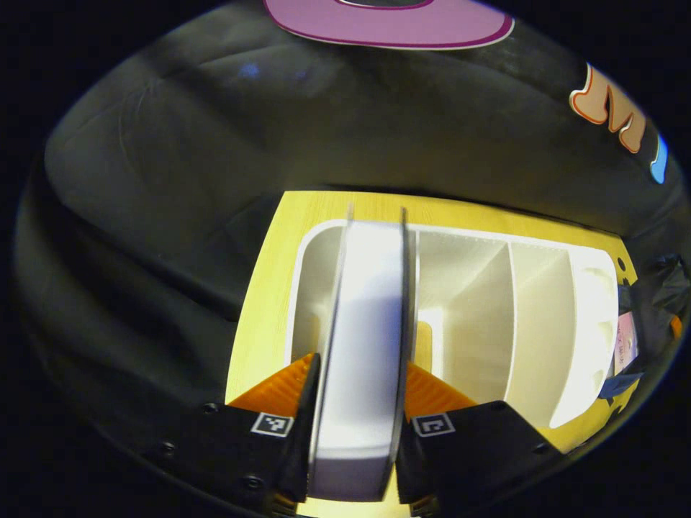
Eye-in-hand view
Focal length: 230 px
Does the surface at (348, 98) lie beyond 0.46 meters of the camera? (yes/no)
no

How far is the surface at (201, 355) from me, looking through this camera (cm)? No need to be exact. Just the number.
44

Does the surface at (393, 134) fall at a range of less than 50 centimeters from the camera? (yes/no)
yes

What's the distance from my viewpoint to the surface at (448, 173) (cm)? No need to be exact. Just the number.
32

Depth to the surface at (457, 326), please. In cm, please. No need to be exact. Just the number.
26

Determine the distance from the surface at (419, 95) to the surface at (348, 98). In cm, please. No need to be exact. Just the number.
8

